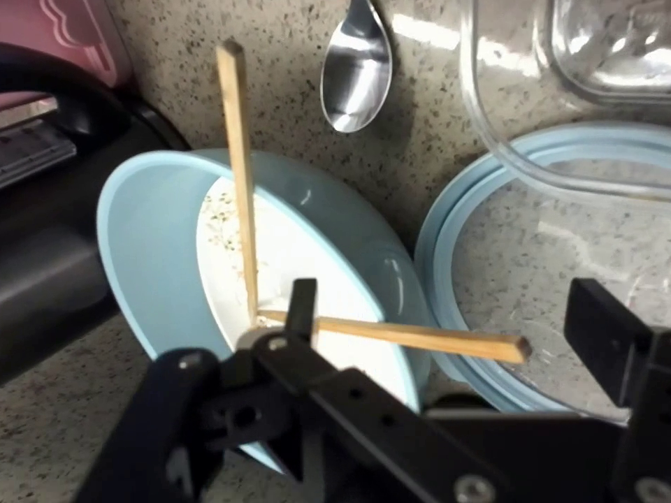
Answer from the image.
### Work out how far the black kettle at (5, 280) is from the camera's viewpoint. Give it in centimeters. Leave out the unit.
30.2

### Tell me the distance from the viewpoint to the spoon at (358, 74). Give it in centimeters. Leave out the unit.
24.4

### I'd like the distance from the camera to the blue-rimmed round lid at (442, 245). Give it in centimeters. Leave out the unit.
28.1

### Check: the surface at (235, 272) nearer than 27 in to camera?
Yes.

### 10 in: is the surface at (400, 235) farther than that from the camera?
Yes.

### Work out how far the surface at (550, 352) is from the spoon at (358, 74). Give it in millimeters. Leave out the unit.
183

